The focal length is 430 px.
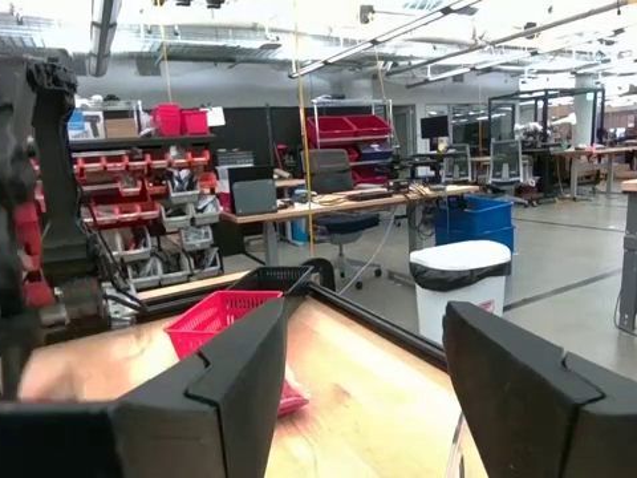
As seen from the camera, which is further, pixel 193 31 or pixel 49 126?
pixel 193 31

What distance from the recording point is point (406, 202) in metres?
2.757

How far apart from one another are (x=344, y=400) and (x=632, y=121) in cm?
626.7

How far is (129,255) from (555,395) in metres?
2.520

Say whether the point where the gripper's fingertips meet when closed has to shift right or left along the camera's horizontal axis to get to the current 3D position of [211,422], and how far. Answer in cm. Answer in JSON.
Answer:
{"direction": "left", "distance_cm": 2.6}

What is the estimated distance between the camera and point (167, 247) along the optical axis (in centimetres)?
241.9

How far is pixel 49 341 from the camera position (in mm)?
656

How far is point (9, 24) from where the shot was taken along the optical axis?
13.190ft

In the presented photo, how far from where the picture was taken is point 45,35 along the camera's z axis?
4198 millimetres

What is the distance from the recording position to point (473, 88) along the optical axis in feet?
18.005

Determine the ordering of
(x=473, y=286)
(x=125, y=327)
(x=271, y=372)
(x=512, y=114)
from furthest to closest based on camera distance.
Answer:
(x=512, y=114) > (x=473, y=286) > (x=125, y=327) > (x=271, y=372)

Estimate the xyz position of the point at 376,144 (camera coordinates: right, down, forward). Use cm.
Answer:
(61.1, -100.1, 452.8)

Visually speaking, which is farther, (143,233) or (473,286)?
(143,233)

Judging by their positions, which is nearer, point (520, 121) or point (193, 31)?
point (193, 31)

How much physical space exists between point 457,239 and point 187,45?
3.643 meters

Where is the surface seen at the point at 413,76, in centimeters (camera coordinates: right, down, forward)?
(119.4, -204.2, 536.7)

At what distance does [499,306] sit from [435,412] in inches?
65.13

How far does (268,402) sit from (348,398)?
0.399 m

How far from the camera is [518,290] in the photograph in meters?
3.095

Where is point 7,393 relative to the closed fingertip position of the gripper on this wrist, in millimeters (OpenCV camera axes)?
(-275, 112, 252)

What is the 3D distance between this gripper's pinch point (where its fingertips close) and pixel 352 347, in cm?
48.5

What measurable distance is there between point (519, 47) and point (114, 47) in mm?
4689

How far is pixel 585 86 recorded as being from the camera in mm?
5185

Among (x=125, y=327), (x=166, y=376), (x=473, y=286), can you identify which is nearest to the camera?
(x=166, y=376)

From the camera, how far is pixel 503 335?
8.1 centimetres

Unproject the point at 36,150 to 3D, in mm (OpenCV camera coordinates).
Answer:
(-413, -129, 626)

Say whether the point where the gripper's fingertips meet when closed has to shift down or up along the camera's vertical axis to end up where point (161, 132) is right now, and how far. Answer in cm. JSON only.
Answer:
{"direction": "up", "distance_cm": 61.5}
